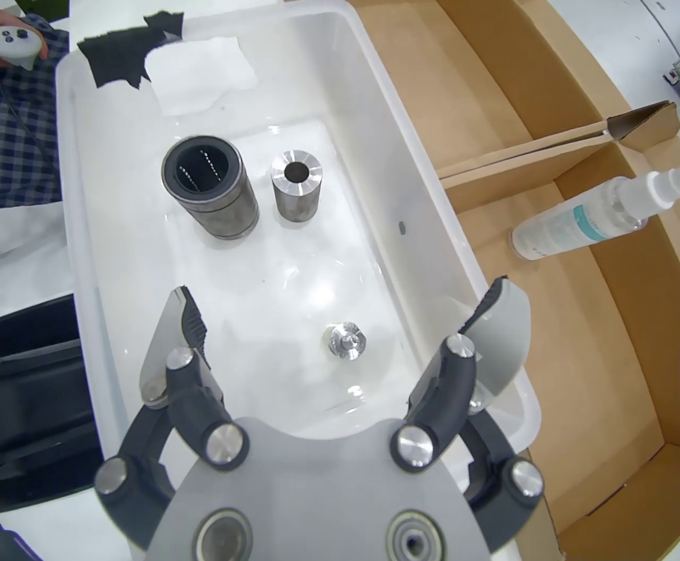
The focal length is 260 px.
Now find how far the small hex fitting at column 347, row 340 is from the cardboard box at column 585, row 329. Measure in meters. Just the number.
Answer: 0.243
how wide the small hex fitting at column 347, row 340 is, in meters? Just the number.
Answer: 0.029
Please compare the small hex fitting at column 347, row 340 and the cardboard box at column 585, row 329 and say which is nearer to the camera.
Answer: small hex fitting
